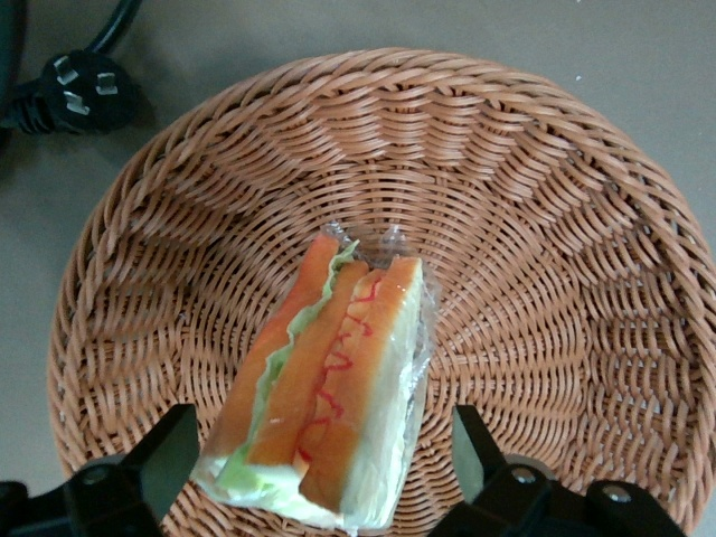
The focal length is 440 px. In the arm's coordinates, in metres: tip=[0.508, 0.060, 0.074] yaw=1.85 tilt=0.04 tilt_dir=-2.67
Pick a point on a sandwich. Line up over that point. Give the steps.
Sandwich: pixel (324, 386)
Where the gripper would land: (328, 413)
Gap right in the picture ≈ 0.002 m
Gap up in the picture ≈ 0.023 m
Picture right, in the arm's axes = (cos(yaw), sin(yaw)) = (cos(1.85), sin(1.85)) = (-0.276, 0.961)
Picture up, in the arm's axes = (-sin(yaw), cos(yaw)) = (-0.961, -0.276)
Move = gap right · picture right + gap up · picture up = 0.002 · (-0.276, 0.961) + 0.023 · (-0.961, -0.276) = (-0.023, -0.004) m
New position = tip + move = (0.508, 0.060) + (-0.023, -0.004) = (0.485, 0.056) m
Distance to move = √((-0.023)² + (-0.004)²) = 0.023 m
Already lined up (within 0.02 m)? 0.023 ≥ 0.02, so no
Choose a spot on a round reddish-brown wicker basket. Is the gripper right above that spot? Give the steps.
Round reddish-brown wicker basket: pixel (559, 224)
Where the gripper would land: (328, 413)
Gap right in the picture ≈ 0.107 m
Gap up in the picture ≈ 0.069 m
Picture right, in the arm's axes = (cos(yaw), sin(yaw)) = (cos(1.85), sin(1.85)) = (-0.276, 0.961)
Picture up, in the arm's axes = (-sin(yaw), cos(yaw)) = (-0.961, -0.276)
Move = gap right · picture right + gap up · picture up = 0.107 · (-0.276, 0.961) + 0.069 · (-0.961, -0.276) = (-0.096, 0.084) m
New position = tip + move = (0.508, 0.060) + (-0.096, 0.084) = (0.412, 0.144) m
Distance to move = √((-0.096)² + 0.084²) = 0.128 m
Lined up (within 0.02 m)? 0.128 ≥ 0.02, so no
